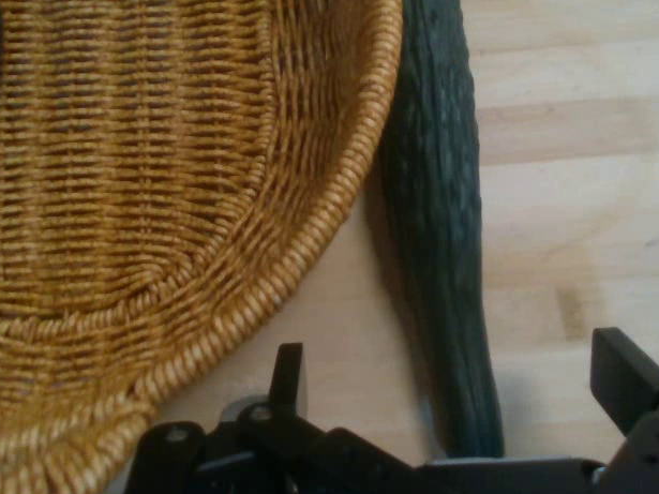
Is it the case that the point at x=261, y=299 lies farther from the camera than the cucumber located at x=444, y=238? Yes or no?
no
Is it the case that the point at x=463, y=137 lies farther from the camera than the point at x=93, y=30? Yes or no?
no
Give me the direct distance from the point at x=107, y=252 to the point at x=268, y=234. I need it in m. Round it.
0.06
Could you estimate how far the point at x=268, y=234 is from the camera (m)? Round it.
0.24
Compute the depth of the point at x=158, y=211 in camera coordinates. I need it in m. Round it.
0.24
